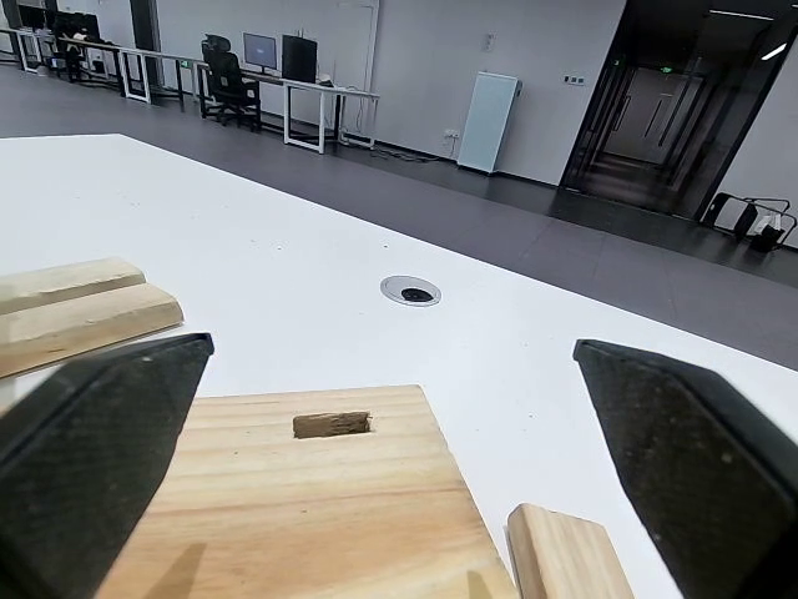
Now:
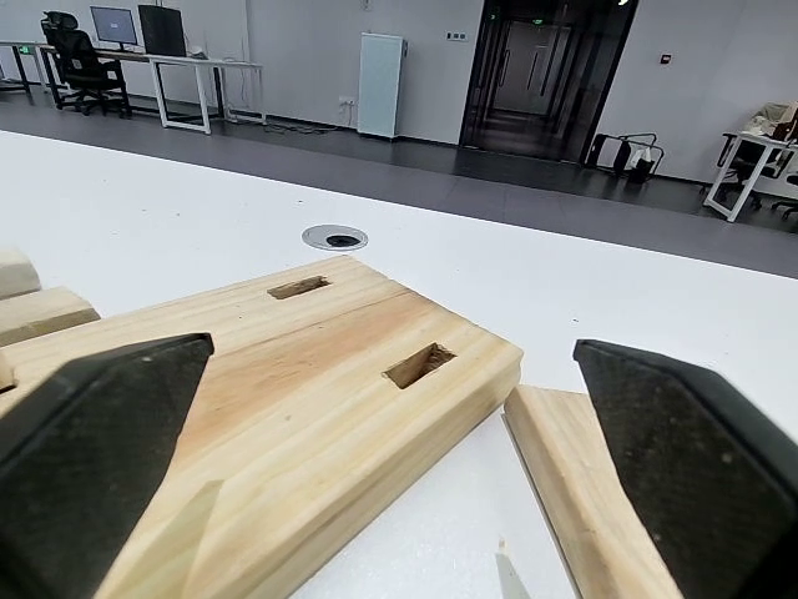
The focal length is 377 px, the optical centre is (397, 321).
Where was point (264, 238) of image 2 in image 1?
[346, 284]
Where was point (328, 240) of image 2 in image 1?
[403, 292]
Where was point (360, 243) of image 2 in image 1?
[433, 300]
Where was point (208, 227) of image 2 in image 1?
[300, 265]
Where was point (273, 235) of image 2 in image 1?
[354, 281]
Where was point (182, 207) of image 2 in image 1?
[282, 242]
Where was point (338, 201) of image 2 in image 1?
[421, 251]
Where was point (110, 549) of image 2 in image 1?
on the gripper
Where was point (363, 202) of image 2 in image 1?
[445, 255]
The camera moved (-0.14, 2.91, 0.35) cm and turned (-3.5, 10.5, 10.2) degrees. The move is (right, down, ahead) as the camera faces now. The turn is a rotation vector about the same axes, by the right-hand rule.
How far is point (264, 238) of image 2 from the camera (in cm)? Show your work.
In image 1: (346, 284)
Lens distortion: small
Without the rotation = (346, 284) rotated by (3.5, -10.5, -10.2) degrees = (264, 275)
Shift in y = 275 - 238 = 37 px
Pixels from centre = 275 - 321 = -46 px
Depth = (focal length × move down - pixels from centre × move ahead) / shift = (377 × 2.91 - (-46) × 0.35) / 37 = (1097.07 - (-16.1)) / 37 = 1113.17 / 37 = 30.1 cm
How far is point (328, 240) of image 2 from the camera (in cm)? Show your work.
In image 1: (403, 292)
Lens distortion: small
Without the rotation = (403, 292) rotated by (3.5, -10.5, -10.2) degrees = (326, 274)
Shift in y = 274 - 240 = 34 px
Pixels from centre = 274 - 321 = -47 px
Depth = (focal length × move down - pixels from centre × move ahead) / shift = (377 × 2.91 - (-47) × 0.35) / 34 = (1097.07 - (-16.45)) / 34 = 1113.52 / 34 = 32.8 cm
